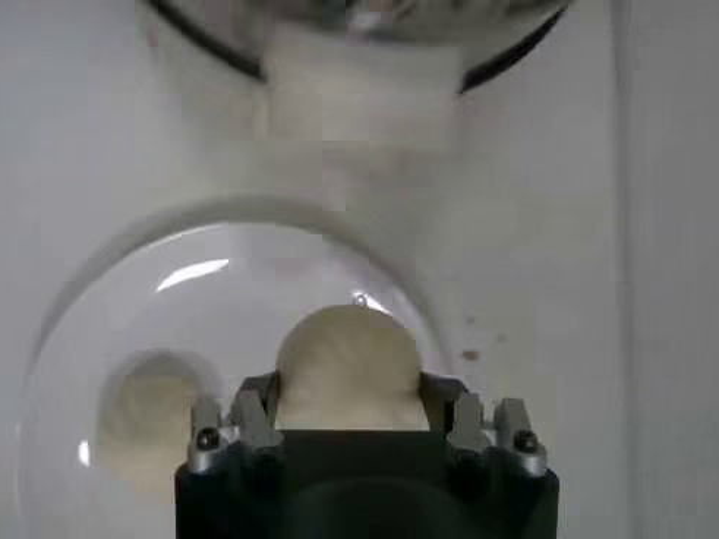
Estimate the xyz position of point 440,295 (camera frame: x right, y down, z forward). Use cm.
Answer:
(6.7, 2.2, 41.7)

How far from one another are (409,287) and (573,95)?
0.794 feet

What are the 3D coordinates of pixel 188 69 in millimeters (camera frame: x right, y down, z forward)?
(-138, -160, 381)

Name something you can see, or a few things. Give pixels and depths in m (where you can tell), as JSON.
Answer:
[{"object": "steamed baozi", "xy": [347, 365]}, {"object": "white plate", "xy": [75, 353], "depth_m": 0.326}]

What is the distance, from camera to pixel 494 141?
44.1 cm

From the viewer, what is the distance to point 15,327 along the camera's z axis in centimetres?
33.5

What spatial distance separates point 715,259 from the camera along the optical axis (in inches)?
19.06

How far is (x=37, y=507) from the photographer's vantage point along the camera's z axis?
313mm

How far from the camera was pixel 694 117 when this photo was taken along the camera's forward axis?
49.0 centimetres

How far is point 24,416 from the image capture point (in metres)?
0.311

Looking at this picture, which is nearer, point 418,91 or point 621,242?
point 418,91

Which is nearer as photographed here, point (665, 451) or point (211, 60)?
point (211, 60)

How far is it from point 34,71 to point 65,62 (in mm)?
23

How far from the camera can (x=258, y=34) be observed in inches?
8.07

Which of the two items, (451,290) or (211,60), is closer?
(211,60)

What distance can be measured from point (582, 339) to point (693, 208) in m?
0.173

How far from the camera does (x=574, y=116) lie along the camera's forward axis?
1.520ft
